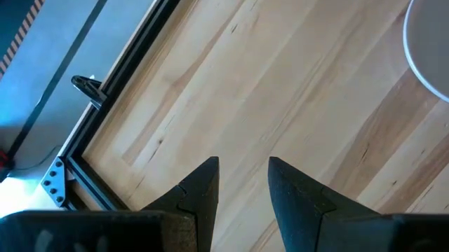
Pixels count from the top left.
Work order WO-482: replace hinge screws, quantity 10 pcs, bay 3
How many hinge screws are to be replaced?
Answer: 10 pcs
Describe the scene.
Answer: A wood-grain tabletop fills most of the view, with a dark frame along its left side. Part of a pale, round-edged dish shows at the top right. Two black gripper fingers reach in from the bottom.
up or down, end-effector frame, gripper line to the white plate located at (427, 49), how far
Answer: 5.2 cm up.
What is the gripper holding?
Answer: Nothing, it's empty
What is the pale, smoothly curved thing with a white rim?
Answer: A plate or shallow dish
